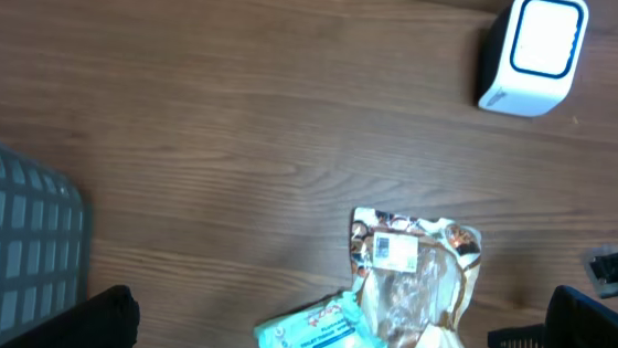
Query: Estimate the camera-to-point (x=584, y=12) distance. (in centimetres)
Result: about 39.3 cm
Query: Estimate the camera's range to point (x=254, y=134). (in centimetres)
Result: about 44.3 cm
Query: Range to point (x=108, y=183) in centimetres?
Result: about 42.3 cm
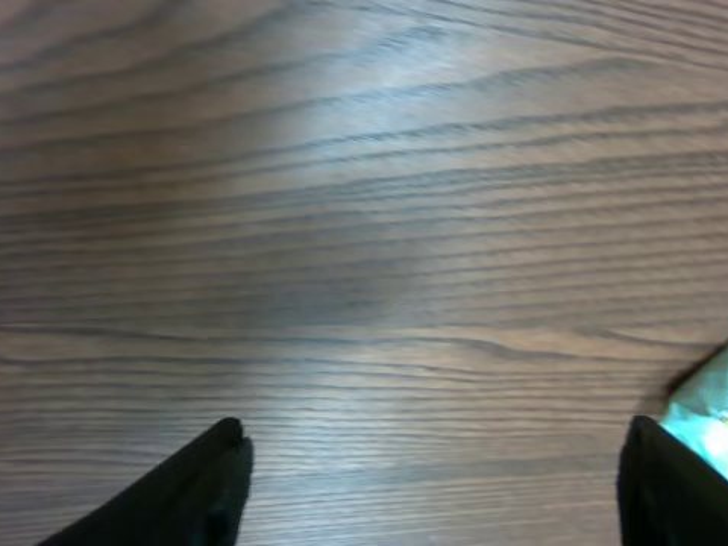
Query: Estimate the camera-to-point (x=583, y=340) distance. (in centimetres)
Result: about 23.1 cm
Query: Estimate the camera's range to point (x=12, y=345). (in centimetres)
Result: about 19.0 cm
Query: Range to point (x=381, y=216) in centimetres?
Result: about 19.7 cm
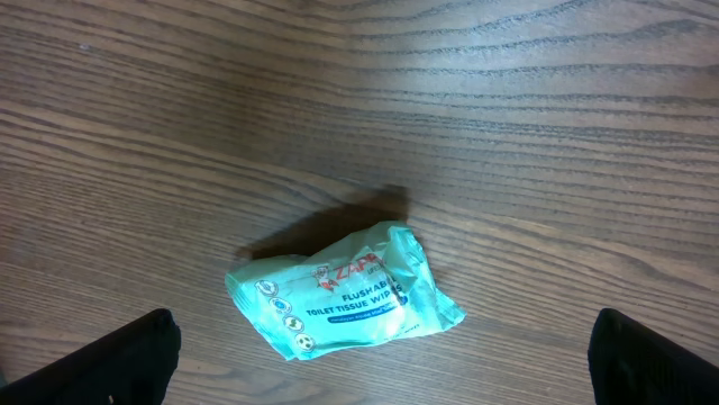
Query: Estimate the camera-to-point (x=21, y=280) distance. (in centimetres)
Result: about 24.8 cm
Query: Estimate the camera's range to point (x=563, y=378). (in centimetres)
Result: about 25.8 cm
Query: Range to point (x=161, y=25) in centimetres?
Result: about 18.7 cm
